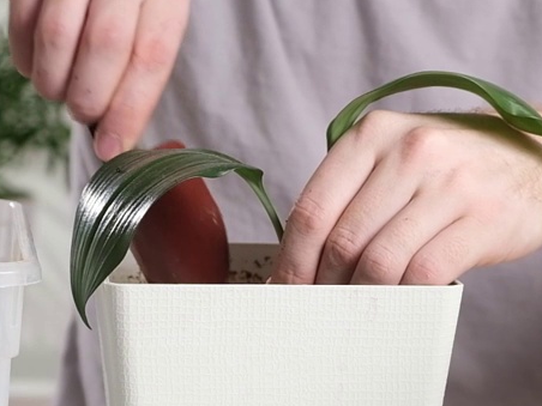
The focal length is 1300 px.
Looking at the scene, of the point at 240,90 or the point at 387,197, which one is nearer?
the point at 387,197

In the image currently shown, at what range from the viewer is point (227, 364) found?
657mm

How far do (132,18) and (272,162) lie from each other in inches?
19.7

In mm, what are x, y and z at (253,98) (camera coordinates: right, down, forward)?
(-17, -104, 1313)

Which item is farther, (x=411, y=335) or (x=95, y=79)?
(x=95, y=79)

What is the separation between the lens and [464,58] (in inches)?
51.6

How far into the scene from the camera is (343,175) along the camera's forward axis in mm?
713

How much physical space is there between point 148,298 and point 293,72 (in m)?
0.70

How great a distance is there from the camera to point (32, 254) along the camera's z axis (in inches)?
26.7

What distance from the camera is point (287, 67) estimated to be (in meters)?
1.31

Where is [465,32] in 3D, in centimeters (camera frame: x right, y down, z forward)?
(20, -17, 131)

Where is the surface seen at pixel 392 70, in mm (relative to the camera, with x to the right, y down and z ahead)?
(123, -133, 1311)

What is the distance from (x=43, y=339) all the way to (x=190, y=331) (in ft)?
7.09

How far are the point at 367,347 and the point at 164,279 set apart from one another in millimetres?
132

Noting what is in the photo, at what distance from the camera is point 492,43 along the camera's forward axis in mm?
1315

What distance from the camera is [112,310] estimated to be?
0.65 meters

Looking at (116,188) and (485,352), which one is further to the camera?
(485,352)

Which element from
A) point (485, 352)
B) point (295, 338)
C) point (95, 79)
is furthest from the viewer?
point (485, 352)

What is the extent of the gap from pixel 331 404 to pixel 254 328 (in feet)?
0.19

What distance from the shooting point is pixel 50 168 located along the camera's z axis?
101 inches

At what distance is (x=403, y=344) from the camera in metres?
0.66

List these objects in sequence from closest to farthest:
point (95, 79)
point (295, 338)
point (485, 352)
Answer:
point (295, 338) < point (95, 79) < point (485, 352)

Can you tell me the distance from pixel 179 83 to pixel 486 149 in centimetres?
63
